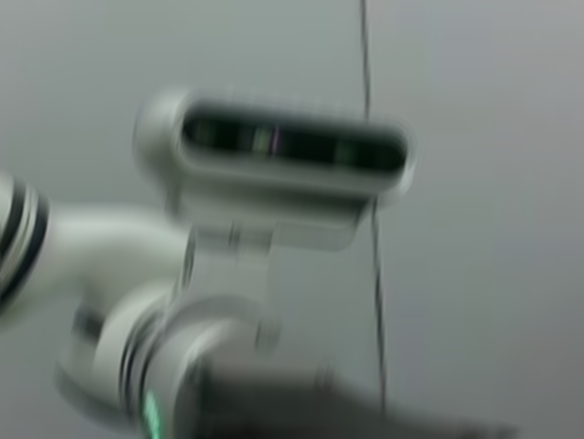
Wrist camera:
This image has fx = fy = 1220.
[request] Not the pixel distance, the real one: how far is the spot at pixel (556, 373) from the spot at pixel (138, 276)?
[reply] Estimated: 453 mm.
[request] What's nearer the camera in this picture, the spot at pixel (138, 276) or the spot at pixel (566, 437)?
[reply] The spot at pixel (138, 276) is closer to the camera.
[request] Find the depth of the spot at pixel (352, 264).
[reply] I'd say 840 mm.
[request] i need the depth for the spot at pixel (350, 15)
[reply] It's roughly 806 mm from the lens.
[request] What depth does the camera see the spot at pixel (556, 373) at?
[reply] Around 871 mm.
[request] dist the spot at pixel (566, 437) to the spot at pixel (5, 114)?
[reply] About 452 mm.
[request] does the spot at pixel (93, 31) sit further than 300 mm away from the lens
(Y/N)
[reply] Y.
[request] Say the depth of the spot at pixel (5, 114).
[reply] About 792 mm.
